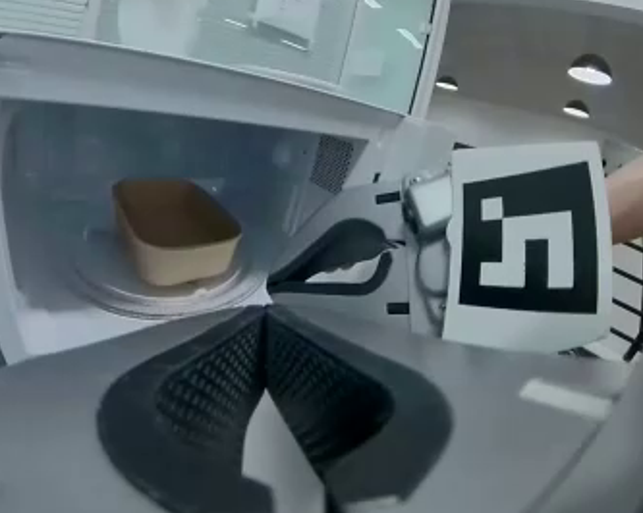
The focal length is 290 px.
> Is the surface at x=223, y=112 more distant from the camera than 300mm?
No
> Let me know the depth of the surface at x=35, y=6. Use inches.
12.6in or so.
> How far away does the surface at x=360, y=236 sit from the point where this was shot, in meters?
0.190m, roughly.
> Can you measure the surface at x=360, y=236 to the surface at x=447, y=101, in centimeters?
About 324.6cm apart.
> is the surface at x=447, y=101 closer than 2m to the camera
No
